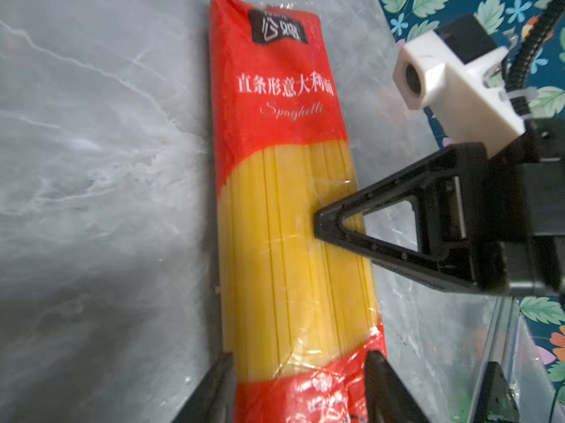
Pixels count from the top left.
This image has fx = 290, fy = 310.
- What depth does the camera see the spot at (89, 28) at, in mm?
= 154
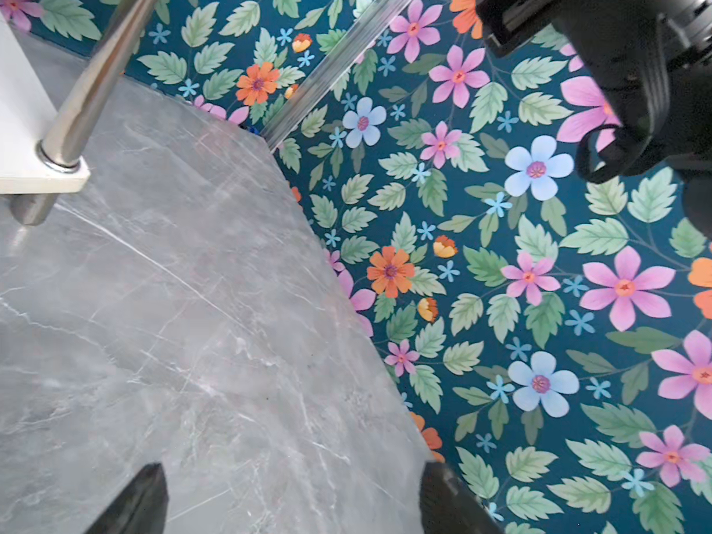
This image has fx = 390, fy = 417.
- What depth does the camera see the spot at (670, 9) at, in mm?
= 181
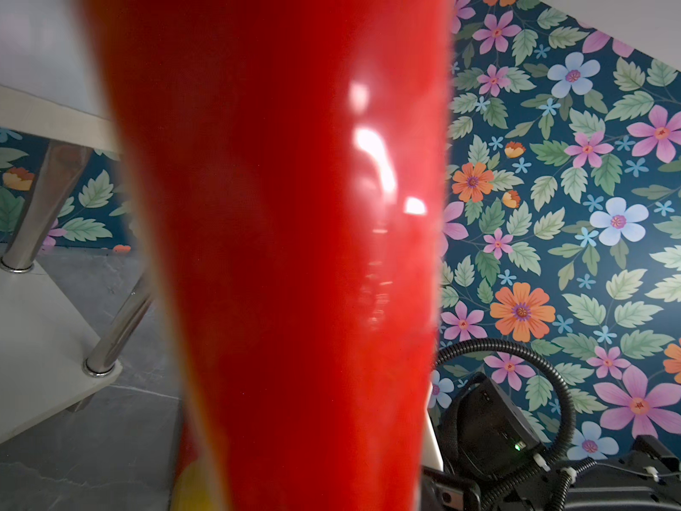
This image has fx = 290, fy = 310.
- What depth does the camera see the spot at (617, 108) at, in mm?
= 565
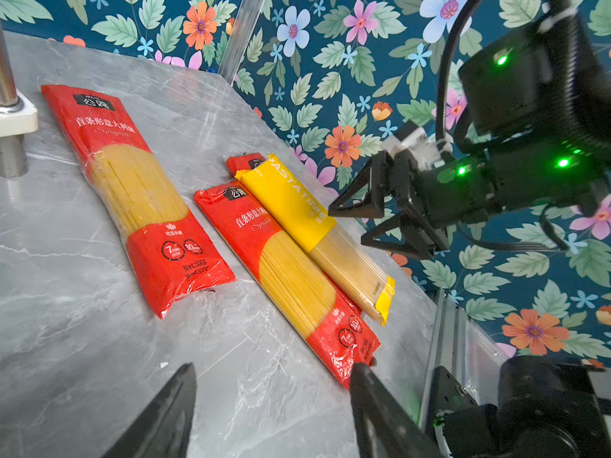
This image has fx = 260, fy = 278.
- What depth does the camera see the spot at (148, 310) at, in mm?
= 213
